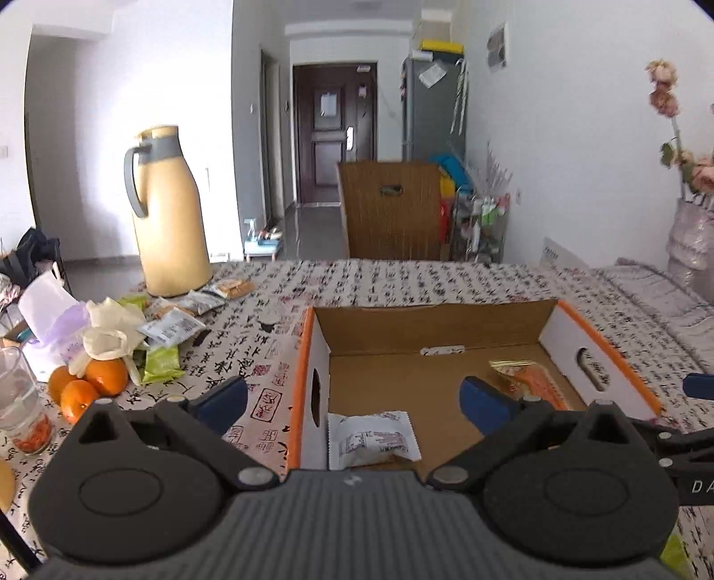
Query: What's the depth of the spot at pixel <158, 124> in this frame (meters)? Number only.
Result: 2.256
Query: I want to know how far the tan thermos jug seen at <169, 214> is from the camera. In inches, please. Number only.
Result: 20.0
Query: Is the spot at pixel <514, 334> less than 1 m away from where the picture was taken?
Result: Yes.
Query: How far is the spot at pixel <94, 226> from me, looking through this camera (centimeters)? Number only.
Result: 266.2
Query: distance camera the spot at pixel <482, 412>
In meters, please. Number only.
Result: 0.110
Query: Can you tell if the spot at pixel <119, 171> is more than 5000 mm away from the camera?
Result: No.
